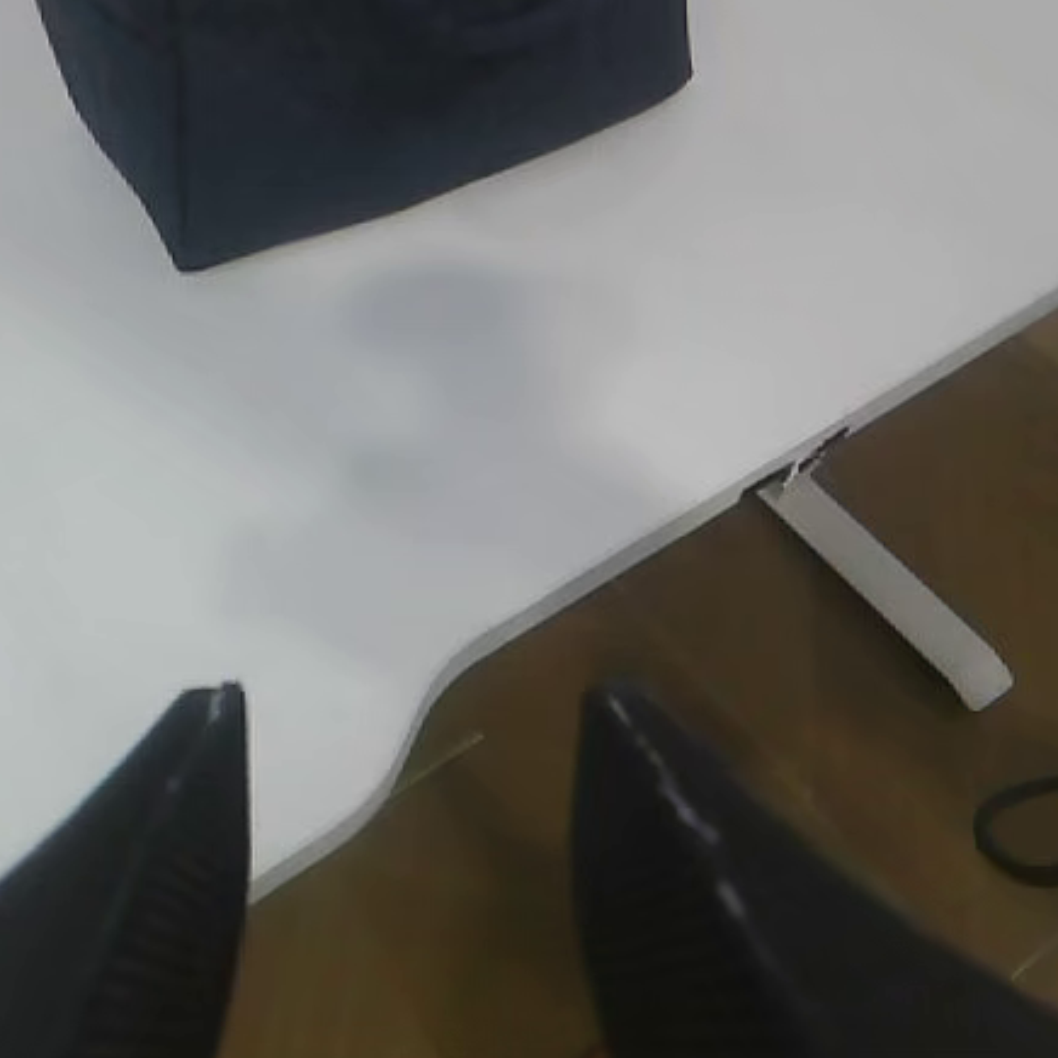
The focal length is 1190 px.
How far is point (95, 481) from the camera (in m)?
0.361
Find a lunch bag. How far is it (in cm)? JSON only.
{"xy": [345, 61], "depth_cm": 36.0}
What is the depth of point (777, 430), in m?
0.371
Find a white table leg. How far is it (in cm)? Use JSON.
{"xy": [889, 598], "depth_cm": 76.1}
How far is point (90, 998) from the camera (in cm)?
8.6
